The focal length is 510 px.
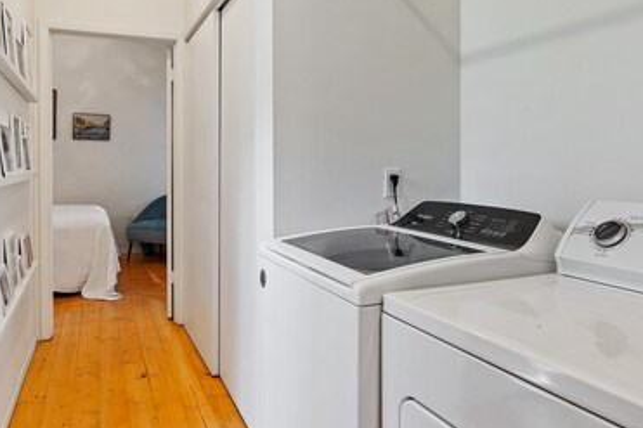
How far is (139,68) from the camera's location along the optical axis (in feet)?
20.9

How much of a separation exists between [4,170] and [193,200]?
1.43 metres

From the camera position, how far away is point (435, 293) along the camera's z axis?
1033mm

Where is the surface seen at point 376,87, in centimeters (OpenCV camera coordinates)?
(19, -44, 174)

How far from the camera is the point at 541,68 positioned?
1560 millimetres

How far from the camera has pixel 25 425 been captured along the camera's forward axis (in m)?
2.28

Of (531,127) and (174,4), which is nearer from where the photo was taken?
(531,127)

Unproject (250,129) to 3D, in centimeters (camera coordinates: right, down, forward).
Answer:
(-30, -36, 209)

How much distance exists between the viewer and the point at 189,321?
342 cm

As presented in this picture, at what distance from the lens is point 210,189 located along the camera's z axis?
278 cm

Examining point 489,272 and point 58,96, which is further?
point 58,96

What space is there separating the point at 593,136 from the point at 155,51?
6.10 meters

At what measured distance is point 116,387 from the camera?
8.69 ft

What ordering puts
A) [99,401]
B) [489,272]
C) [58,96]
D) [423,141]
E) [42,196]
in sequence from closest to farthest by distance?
[489,272] → [423,141] → [99,401] → [42,196] → [58,96]

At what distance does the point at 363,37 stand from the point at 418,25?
0.23 m

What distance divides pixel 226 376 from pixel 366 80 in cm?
168

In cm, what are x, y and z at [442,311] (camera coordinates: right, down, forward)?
(21, 16, 90)

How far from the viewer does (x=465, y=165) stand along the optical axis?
1.88 metres

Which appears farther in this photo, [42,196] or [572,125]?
[42,196]

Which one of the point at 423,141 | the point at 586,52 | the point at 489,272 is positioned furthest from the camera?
the point at 423,141

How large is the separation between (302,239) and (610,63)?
973mm

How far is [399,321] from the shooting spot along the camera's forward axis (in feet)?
3.22

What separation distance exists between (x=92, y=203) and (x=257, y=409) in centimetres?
503
